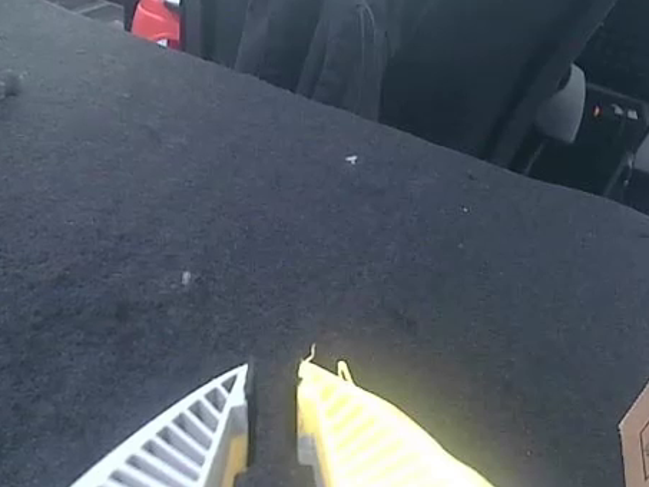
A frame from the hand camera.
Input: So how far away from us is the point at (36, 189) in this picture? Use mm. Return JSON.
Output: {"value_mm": 380}
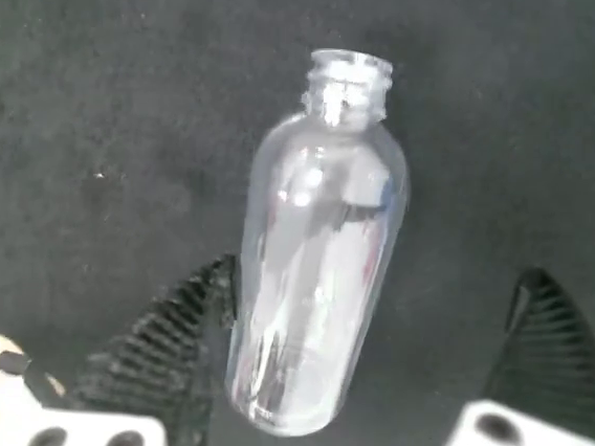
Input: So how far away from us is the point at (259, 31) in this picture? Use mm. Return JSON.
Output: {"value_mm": 136}
